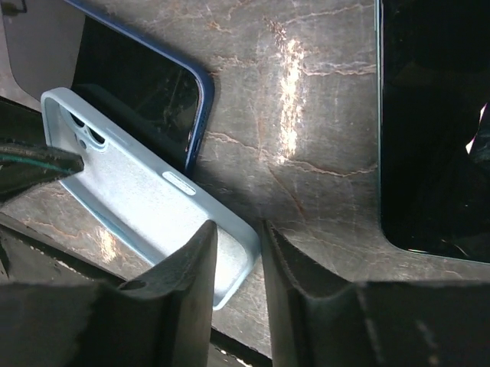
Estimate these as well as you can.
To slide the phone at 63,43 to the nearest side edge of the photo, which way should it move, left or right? Left
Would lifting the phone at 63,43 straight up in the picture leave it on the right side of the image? No
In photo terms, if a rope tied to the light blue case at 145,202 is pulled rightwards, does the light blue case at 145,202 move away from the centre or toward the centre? Toward the centre
